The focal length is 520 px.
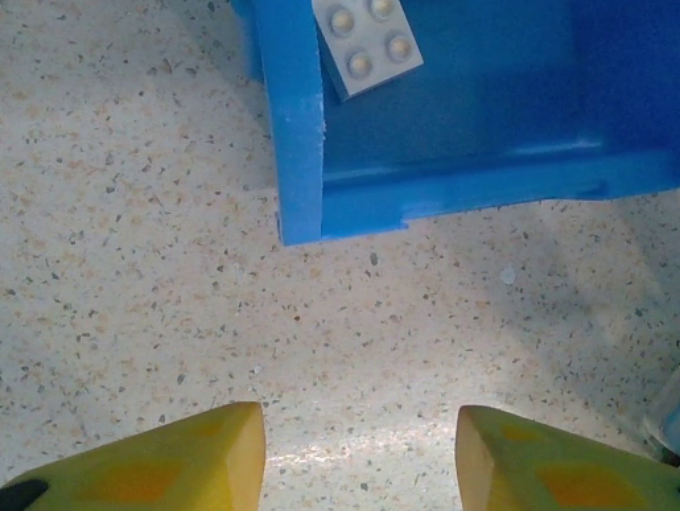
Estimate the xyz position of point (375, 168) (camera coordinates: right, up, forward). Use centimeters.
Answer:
(1.5, 3.6, 21.3)

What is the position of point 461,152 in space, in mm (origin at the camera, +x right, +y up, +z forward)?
(52, 44, 218)

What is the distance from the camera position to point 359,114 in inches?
8.24

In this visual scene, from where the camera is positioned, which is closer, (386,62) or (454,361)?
(386,62)

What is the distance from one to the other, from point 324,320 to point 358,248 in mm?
34

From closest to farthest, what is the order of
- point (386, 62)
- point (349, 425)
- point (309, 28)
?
point (309, 28) < point (386, 62) < point (349, 425)

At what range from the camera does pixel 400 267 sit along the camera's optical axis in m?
0.23

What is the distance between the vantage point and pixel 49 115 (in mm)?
194

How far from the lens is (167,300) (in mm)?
211

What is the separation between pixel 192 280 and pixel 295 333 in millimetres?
48

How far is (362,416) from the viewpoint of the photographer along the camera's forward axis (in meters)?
0.23

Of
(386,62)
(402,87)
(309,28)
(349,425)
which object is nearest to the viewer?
(309,28)

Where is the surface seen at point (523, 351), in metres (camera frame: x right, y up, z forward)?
(0.086, -0.045, 0.240)

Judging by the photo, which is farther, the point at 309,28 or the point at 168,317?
the point at 168,317

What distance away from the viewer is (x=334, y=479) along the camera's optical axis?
0.769 ft

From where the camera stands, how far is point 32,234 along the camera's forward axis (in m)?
0.20

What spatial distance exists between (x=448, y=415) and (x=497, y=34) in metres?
0.17

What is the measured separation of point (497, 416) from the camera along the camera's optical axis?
83mm

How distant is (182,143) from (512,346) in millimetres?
171

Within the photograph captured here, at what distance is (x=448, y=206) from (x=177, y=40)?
0.12 meters

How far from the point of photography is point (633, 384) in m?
0.25
